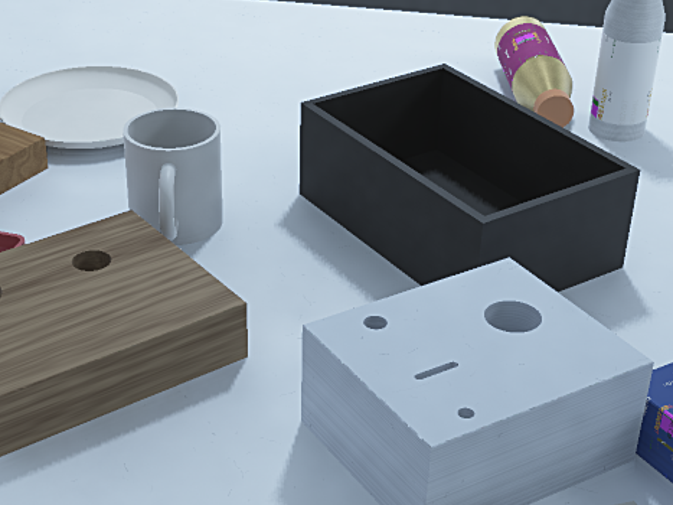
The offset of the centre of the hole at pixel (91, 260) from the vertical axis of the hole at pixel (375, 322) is 20.6 cm.
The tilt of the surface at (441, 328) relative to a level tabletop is 0°.
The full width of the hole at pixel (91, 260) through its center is 2.6 cm.
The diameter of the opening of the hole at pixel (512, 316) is 3.2 cm.
